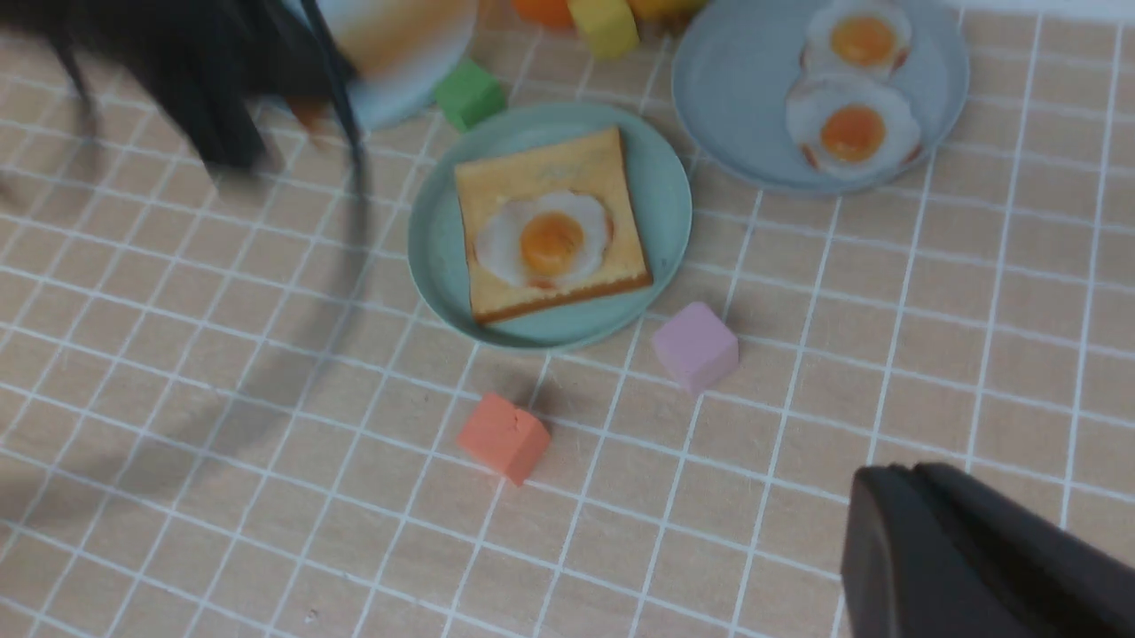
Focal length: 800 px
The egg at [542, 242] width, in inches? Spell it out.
three inches
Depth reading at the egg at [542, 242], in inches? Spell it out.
twenty inches
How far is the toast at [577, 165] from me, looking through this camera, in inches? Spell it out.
twenty-one inches
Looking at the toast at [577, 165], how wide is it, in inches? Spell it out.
four inches
